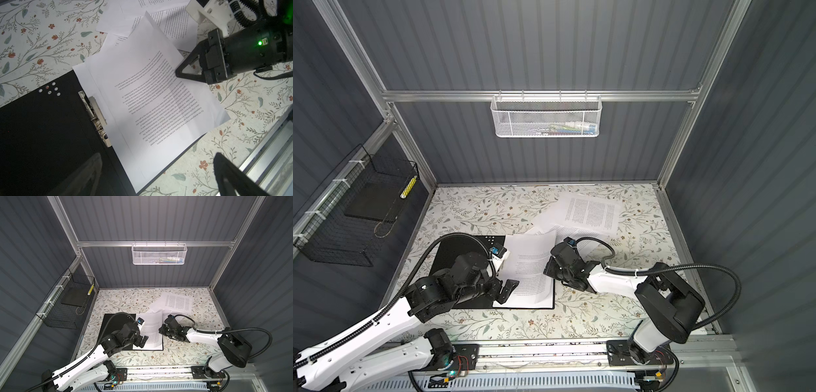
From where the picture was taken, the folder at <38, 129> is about 243 mm away.
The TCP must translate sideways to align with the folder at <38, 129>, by 250 mm left.
